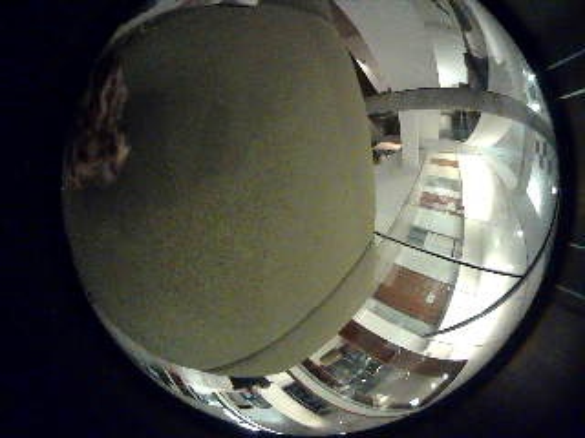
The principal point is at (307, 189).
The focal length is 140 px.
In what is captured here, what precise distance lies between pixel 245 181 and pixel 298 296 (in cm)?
23.0

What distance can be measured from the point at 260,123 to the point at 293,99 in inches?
1.99

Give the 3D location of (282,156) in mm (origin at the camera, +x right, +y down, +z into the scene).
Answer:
(-27, -31, 145)

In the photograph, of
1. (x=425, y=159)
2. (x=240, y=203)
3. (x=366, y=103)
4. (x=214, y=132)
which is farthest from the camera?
(x=425, y=159)

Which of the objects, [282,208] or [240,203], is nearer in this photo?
[240,203]

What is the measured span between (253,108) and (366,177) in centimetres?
25.0

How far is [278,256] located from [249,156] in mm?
129

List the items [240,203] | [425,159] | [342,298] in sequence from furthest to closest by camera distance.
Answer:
[425,159]
[342,298]
[240,203]

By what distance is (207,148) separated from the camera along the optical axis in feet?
0.316

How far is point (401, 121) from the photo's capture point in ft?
12.188

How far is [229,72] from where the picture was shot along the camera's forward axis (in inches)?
3.55

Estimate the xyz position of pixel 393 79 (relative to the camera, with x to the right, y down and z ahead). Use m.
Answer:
(2.440, -2.981, 2.764)

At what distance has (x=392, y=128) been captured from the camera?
18.252ft

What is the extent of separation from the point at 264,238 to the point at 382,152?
6.883m

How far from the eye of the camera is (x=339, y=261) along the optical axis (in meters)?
0.272

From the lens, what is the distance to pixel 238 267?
0.423ft

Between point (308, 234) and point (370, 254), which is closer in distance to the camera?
point (308, 234)

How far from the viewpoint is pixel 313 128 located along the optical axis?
6.51 inches

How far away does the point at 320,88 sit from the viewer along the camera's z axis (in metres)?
0.161

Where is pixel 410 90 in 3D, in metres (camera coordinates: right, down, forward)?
(2.895, -2.663, 2.694)

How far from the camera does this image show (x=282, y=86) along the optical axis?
0.128m

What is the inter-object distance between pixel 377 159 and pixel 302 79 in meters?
5.970

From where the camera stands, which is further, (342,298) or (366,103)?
(366,103)
